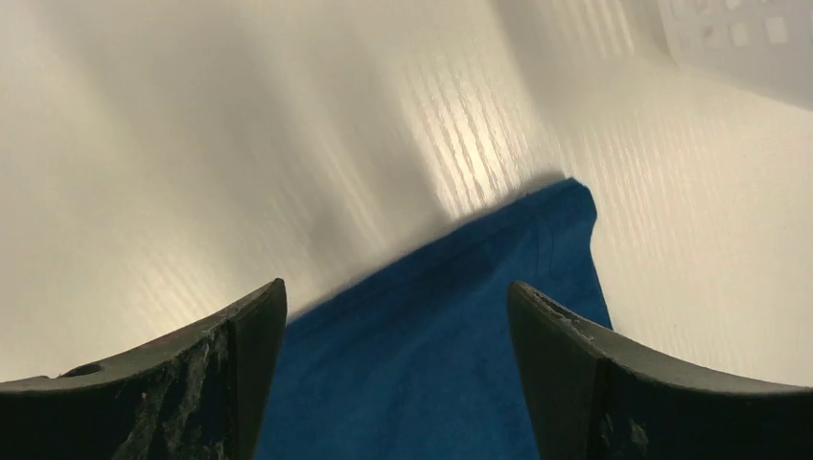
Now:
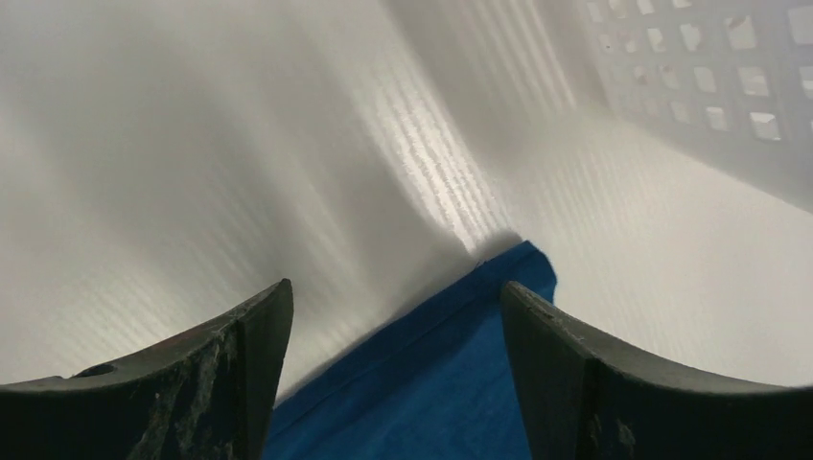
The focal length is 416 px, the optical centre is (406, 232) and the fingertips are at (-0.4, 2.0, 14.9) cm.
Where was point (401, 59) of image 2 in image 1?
out of view
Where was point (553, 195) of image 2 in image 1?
[601, 136]
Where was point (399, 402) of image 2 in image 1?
[427, 321]
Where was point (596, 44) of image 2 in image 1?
out of view
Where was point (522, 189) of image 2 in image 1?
[570, 128]
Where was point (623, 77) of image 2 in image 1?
[685, 13]
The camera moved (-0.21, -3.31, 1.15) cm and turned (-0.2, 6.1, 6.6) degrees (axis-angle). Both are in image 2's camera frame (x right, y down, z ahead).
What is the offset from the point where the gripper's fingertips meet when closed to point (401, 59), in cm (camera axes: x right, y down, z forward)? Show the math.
Same point in image 1: out of view, so can't triangulate
Estimated depth ≈ 14.0 cm
Right of the camera = (x - centre x) * depth / focal length = (401 - 406) * 14.0 / 416 = -0.2 cm
Down from the camera = (y - centre y) * depth / focal length = (59 - 232) * 14.0 / 416 = -5.8 cm
From the fingertips = (right, down, depth) - fingertips = (-0.2, -5.8, 14.0) - (-0.4, 2.0, 14.9) = (0.2, -7.8, -0.9) cm
Is that point where the fingertips would close? no
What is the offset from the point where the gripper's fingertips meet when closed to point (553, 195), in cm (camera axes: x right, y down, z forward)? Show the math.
Same point in image 1: (601, 136)
Lens distortion: small
Corrected for the turn = (601, 136) rotated by (0.2, -6.1, -6.6) degrees = (538, 120)
Shift in y = 120 - 195 = -75 px
Pixels from centre = 120 - 232 = -112 px
Depth = (focal length * move down - pixels from centre * move ahead) / shift = (416 * (-3.31) - (-112) * 1.15) / (-75) = (-1376.96 - (-128.8)) / (-75) = -1248.16 / (-75) = 16.6 cm
Right of the camera = (x - centre x) * depth / focal length = (553 - 406) * 16.6 / 416 = 5.9 cm
Down from the camera = (y - centre y) * depth / focal length = (195 - 232) * 16.6 / 416 = -1.5 cm
From the fingertips = (right, down, depth) - fingertips = (5.9, -1.5, 16.6) - (-0.4, 2.0, 14.9) = (6.3, -3.5, 1.7) cm
Is that point where the fingertips would close? no
